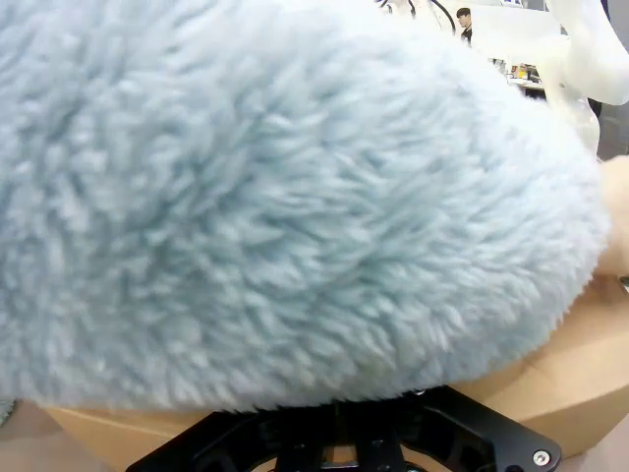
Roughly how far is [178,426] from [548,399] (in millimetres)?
169

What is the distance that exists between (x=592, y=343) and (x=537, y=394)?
1.96 inches

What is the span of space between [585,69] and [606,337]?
0.527 meters

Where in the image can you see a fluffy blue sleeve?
(295, 196)

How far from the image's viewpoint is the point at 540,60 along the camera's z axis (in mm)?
538

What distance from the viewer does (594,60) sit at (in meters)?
0.391

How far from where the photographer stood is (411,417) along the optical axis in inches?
3.56

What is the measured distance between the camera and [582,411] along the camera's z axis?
122 mm

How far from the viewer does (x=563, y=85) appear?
0.495 m

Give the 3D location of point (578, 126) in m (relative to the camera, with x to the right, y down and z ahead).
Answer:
(0.492, -0.211, 0.503)

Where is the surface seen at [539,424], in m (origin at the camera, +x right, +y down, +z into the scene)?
(0.105, 0.085, 0.126)

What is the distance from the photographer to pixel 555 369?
13.7 centimetres

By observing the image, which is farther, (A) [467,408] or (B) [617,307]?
(B) [617,307]

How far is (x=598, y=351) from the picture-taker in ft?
0.448

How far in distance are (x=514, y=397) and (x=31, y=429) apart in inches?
14.50

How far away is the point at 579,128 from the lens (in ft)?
1.648
